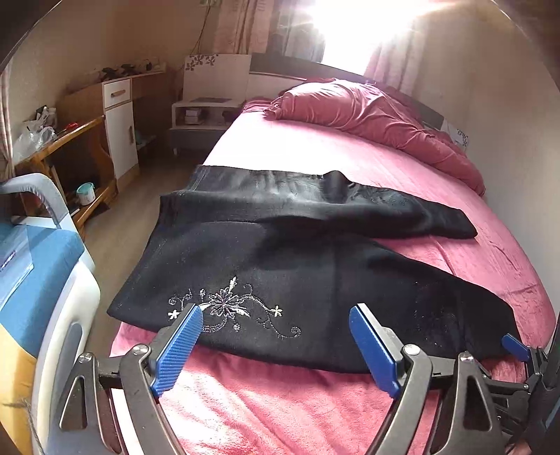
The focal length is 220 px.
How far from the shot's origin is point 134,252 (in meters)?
0.802

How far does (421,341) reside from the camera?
0.224 metres

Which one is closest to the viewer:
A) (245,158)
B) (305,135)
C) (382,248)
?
(382,248)

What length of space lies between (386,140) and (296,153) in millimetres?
688

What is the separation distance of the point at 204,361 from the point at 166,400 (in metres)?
0.063

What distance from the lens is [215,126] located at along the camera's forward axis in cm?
135.4

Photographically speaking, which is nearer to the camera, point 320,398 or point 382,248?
point 320,398

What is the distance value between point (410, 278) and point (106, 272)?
1018 millimetres

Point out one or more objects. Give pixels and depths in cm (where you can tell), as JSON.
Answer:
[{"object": "white cabinet", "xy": [118, 125], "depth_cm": 88.3}, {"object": "pink bed", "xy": [350, 167], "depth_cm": 58.7}, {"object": "crumpled pink duvet", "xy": [368, 112], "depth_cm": 89.8}, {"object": "nightstand", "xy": [199, 116], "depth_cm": 134.8}, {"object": "wooden desk", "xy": [70, 139]}]

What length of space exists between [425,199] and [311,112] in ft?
2.212

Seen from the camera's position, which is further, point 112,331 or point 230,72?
point 230,72

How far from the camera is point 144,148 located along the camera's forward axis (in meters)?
1.320

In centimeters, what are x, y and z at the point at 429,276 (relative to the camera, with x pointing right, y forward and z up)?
(26.7, 29.9, -5.5)

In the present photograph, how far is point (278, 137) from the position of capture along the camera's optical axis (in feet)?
2.280

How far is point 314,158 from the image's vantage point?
594 mm

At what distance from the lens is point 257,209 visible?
330 millimetres

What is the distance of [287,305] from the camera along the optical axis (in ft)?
0.811

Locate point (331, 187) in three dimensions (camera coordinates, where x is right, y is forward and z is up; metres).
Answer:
(0.118, 0.424, 0.118)
